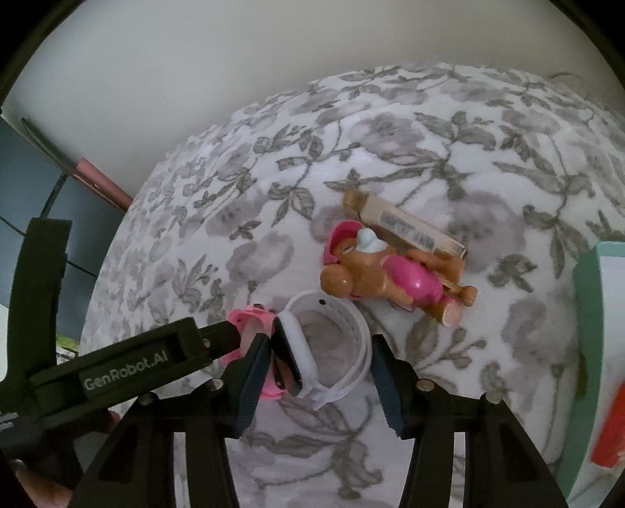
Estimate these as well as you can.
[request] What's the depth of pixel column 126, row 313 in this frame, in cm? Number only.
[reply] 28.0
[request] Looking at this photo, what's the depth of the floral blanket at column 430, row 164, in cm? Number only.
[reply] 15.1
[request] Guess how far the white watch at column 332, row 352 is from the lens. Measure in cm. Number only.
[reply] 13.4
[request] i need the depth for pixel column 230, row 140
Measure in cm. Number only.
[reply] 33.6
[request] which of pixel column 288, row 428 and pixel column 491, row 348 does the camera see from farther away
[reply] pixel column 288, row 428
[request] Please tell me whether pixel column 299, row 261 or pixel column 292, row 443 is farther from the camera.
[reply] pixel column 299, row 261
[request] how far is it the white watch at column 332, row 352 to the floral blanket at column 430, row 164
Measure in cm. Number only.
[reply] 14.9
